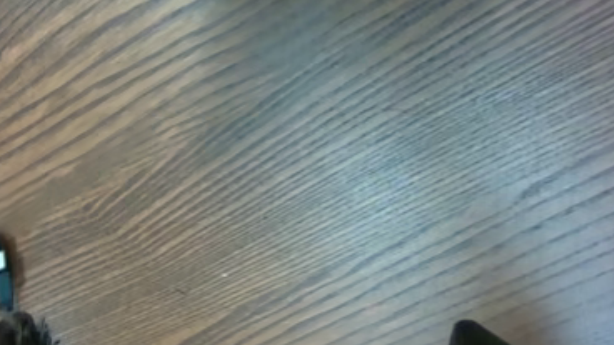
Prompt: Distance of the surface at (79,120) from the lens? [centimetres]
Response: It's 22.0 centimetres away.

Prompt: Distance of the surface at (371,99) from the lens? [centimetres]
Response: It's 21.1 centimetres away.

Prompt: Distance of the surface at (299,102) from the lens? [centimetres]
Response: It's 21.3 centimetres away.

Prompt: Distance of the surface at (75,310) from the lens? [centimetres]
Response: It's 28.8 centimetres away.

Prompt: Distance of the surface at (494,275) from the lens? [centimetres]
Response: It's 26.3 centimetres away.

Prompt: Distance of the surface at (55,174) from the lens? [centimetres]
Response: It's 23.5 centimetres away.

